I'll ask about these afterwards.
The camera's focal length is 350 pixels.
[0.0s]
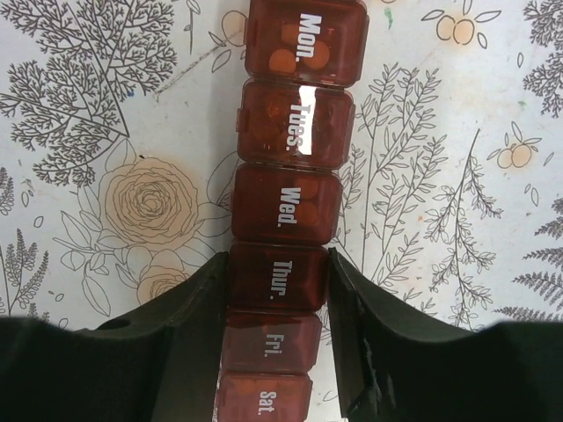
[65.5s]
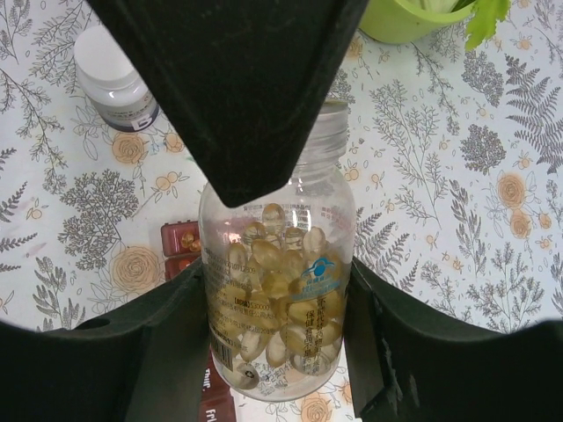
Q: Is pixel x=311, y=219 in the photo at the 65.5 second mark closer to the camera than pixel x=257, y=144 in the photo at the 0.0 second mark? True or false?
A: true
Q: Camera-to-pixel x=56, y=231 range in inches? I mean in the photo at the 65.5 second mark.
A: 11.0 in
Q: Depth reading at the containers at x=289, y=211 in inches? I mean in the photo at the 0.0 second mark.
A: 4.9 in
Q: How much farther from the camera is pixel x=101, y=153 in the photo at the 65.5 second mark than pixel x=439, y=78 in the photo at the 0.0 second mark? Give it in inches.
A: 6.0 in
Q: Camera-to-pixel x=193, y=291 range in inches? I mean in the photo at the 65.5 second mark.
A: 4.0 in
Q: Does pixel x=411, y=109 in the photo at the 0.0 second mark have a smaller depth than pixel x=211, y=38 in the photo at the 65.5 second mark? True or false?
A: false
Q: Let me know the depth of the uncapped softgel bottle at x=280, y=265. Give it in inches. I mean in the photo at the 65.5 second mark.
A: 3.7 in
